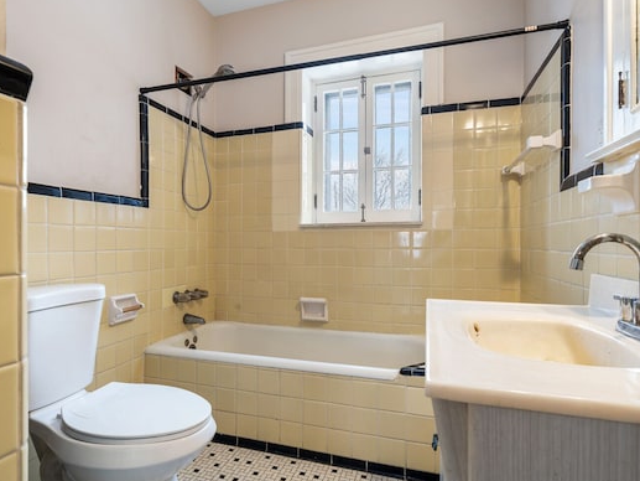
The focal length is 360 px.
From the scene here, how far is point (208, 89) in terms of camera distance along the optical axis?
2.47 metres

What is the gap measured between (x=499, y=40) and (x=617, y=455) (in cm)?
237

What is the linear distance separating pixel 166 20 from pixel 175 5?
155 mm

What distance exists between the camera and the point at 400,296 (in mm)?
2336

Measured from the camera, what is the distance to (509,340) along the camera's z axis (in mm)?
972

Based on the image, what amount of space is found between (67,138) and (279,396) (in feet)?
5.06

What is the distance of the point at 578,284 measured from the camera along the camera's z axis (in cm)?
140

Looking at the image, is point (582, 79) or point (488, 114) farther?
point (488, 114)

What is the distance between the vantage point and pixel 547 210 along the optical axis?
1.73m

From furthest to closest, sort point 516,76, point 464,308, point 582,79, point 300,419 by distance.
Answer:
point 516,76, point 300,419, point 582,79, point 464,308

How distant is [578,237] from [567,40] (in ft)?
2.60

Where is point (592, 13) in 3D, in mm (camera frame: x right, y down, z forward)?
(924, -773, 1282)

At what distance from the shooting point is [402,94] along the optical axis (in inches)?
98.2

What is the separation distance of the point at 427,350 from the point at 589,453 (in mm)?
244

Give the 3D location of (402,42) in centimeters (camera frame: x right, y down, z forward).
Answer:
(52, -126, 235)

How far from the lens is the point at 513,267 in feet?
7.23

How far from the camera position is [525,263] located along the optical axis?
2.10 m

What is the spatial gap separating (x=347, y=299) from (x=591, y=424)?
197 cm

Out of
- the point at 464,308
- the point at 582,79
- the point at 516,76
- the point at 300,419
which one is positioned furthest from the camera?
the point at 516,76

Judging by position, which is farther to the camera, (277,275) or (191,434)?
(277,275)

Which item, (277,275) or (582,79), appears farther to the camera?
(277,275)

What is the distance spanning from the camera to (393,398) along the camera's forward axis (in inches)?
63.4

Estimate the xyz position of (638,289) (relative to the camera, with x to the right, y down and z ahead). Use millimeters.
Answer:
(815, 125, 978)
